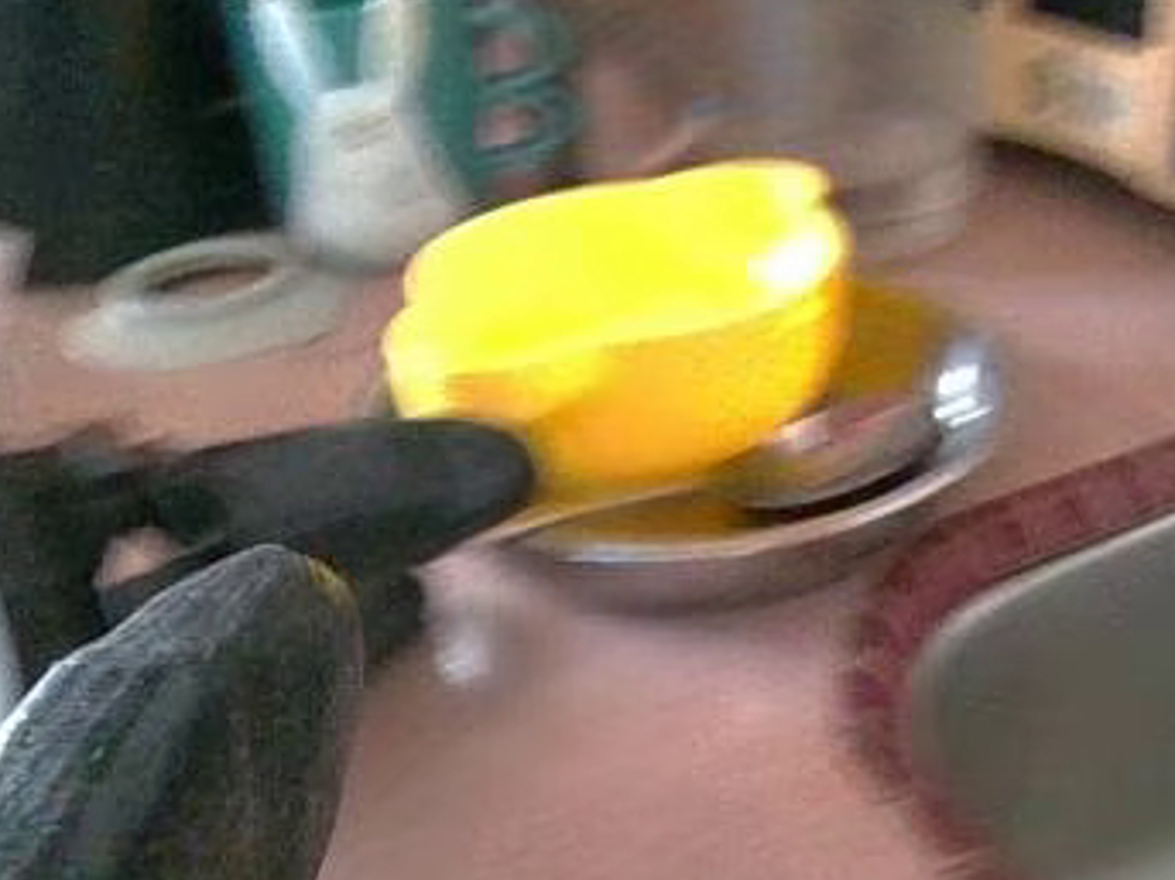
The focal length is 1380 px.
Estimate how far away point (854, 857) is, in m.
0.250
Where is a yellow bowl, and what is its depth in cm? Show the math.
Pixel: (679, 371)
Opposite edges: (387, 374), (843, 298)
Apparent size = sqrt((843 - 387)**2 + (374 - 298)**2) = 462 px
Actual size ~ 10.9 cm
Distance = focal length * actual size / apparent size = 1380 * 10.9 / 462 = 32.6 cm
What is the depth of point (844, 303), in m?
0.339
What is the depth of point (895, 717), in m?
0.288
